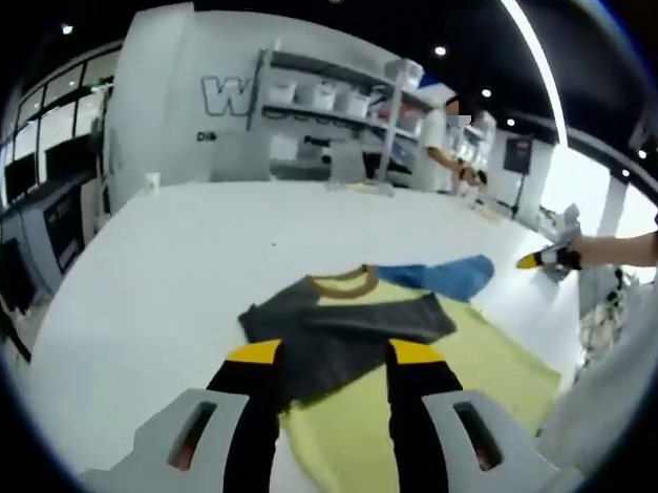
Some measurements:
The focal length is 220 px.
What is the direct line distance between the blue sleeve located at (444,276) and the grey sleeve located at (339,329)? -> roughly 0.288 m
What is the direct line distance between the brown collar located at (339,284) and the white table located at (150,276)? -> roughly 0.331 m
What is the direct line distance between the spot at pixel (241,163) and the spot at pixel (478,88)? -> roughly 4.668 m
